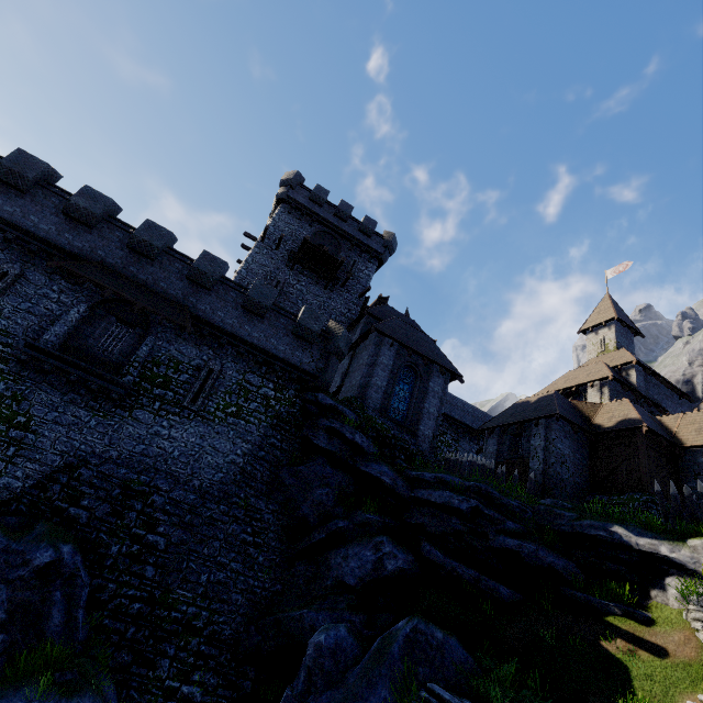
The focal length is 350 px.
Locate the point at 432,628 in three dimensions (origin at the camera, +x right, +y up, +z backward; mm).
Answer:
(2410, -8279, -10492)

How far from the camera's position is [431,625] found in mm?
10539

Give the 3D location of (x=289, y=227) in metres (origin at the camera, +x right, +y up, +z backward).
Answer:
(-5.18, 10.31, -29.33)

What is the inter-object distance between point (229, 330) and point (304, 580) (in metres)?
12.0

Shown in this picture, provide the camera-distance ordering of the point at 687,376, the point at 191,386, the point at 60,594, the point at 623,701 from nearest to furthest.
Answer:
the point at 623,701, the point at 60,594, the point at 191,386, the point at 687,376

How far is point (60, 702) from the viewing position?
9000 millimetres

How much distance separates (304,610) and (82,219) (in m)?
19.6

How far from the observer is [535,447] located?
72.4ft

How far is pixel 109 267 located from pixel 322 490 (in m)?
14.5

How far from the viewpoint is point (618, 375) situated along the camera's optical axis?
28.6m

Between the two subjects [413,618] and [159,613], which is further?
[159,613]

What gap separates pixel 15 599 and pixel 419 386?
1911 centimetres

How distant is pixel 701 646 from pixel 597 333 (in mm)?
32850

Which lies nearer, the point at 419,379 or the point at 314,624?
the point at 314,624

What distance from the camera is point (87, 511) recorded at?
523 inches

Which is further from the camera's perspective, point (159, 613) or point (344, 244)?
point (344, 244)

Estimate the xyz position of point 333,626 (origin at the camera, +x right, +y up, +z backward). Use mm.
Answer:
(-537, -8158, -10422)

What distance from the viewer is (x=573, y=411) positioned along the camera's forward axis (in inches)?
938

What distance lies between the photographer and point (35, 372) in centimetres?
1446

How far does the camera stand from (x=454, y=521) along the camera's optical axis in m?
14.7

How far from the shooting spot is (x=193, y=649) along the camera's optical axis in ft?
41.7

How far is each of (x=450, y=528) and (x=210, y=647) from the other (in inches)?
399

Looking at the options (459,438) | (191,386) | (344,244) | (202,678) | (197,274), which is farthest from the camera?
(459,438)
